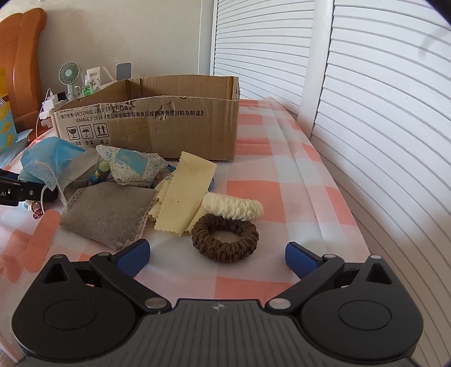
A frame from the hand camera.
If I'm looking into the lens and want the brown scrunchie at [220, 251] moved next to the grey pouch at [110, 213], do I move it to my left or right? right
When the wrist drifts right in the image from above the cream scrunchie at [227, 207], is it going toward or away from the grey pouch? away from
